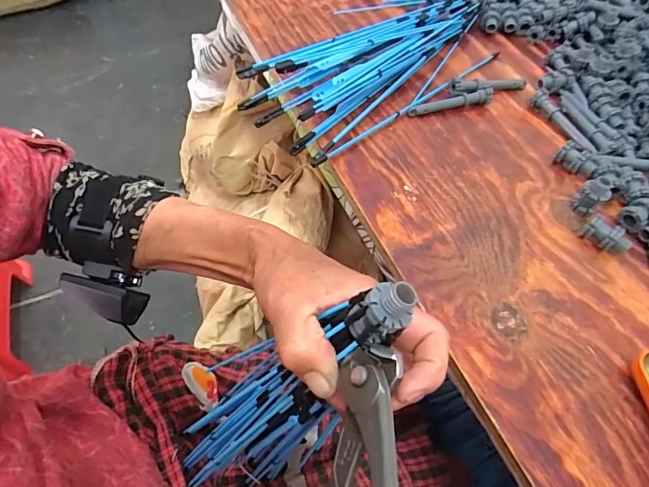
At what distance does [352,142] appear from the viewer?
1.459 ft

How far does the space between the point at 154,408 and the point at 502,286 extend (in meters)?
0.346

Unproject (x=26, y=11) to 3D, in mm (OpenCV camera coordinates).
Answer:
(-1326, -1033, 1930)

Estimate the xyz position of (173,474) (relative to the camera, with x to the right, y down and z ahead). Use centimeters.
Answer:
(-14.0, 21.3, 40.0)

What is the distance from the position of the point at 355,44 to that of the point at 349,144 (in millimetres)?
106

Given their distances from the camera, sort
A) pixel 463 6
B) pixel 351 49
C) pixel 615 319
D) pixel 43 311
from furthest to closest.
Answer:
pixel 43 311 → pixel 463 6 → pixel 351 49 → pixel 615 319

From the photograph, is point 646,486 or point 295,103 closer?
point 646,486

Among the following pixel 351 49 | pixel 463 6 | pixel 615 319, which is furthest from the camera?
pixel 463 6

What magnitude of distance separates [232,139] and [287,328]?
676 millimetres

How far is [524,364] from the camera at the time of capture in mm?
329

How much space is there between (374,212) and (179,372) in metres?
0.273

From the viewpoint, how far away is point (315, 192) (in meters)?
0.739

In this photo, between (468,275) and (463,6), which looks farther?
(463,6)

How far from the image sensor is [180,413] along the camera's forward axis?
0.451 metres

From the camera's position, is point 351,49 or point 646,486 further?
point 351,49

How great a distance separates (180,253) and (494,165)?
32.3 centimetres

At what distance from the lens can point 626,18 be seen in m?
0.561

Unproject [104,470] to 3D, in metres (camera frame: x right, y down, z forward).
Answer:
(-0.185, 0.190, 0.364)

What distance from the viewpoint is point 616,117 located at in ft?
1.573

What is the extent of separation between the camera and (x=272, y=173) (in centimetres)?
84.5

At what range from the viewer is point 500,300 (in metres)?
0.358

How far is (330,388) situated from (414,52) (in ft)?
1.340

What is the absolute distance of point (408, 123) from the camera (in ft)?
1.557
